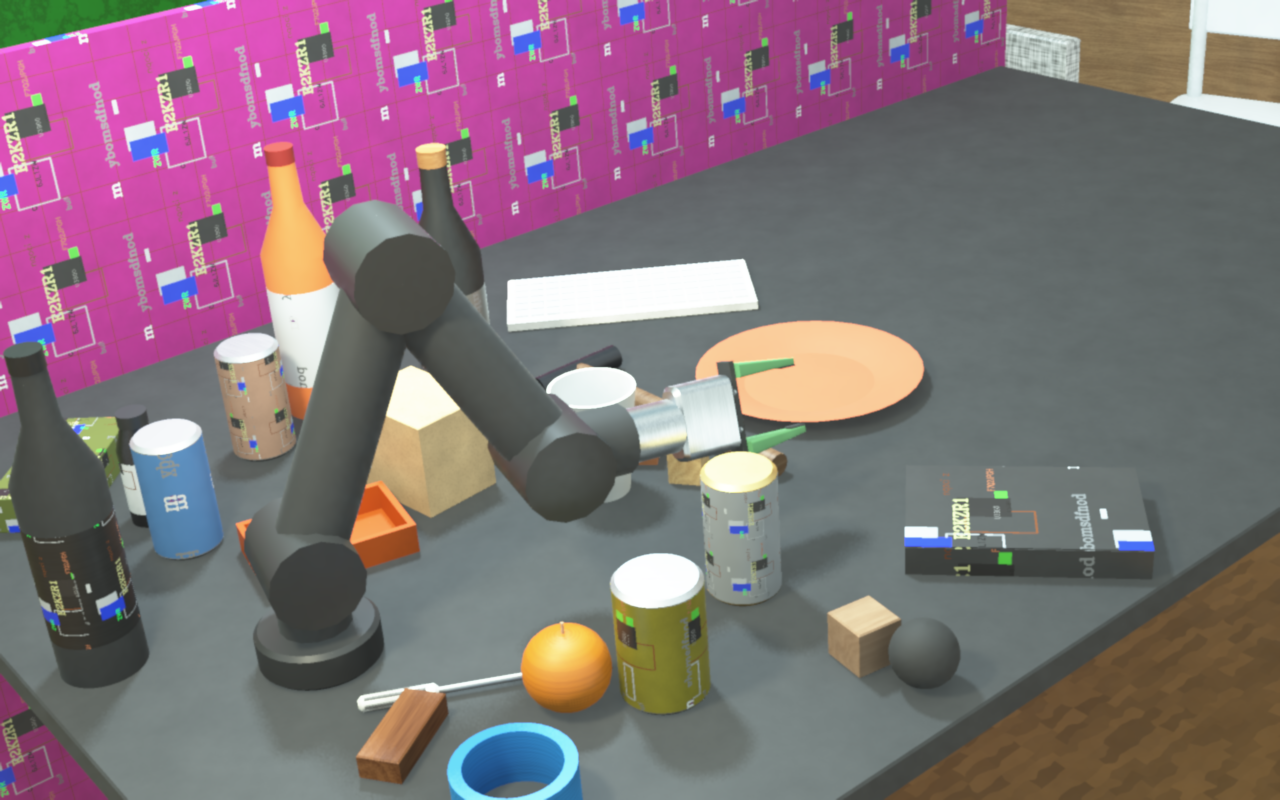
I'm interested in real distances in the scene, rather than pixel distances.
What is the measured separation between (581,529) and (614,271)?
1.939 ft

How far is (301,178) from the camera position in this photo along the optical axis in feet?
6.757

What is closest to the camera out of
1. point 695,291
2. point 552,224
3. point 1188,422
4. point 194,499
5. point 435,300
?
point 435,300

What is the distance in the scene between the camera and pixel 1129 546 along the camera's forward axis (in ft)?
4.781

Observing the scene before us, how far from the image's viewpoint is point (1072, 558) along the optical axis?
57.61 inches

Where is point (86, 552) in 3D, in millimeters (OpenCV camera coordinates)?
(-452, 125, 1374)

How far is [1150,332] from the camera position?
1.895 m

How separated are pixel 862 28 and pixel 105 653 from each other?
1633 mm

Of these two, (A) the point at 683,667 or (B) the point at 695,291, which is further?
(B) the point at 695,291

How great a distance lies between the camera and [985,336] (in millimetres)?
1916

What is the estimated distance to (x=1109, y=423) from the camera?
67.51 inches

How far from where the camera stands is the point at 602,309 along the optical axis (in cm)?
202.1

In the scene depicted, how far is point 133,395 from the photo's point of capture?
6.350 feet

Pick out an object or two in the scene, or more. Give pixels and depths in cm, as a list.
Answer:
- cube (861, 635): 134.7 cm
- ball (924, 653): 131.5 cm

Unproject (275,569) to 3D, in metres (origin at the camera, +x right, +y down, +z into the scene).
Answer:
(-0.292, 0.136, 1.347)

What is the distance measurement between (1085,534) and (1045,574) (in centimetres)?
5.0

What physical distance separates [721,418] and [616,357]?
1.360 ft

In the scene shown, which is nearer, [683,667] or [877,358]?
[683,667]
